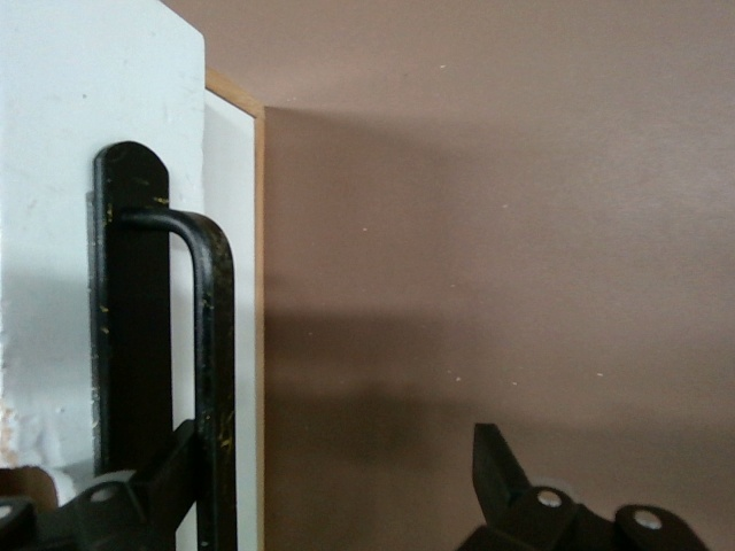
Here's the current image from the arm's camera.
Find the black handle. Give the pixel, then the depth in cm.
(204,380), 13 cm
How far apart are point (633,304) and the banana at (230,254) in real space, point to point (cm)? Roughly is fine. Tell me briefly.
This image doesn't seem to have a banana in it.
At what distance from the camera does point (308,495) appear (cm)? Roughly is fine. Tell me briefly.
In camera coordinates, point (308,495) has a depth of 30 cm.
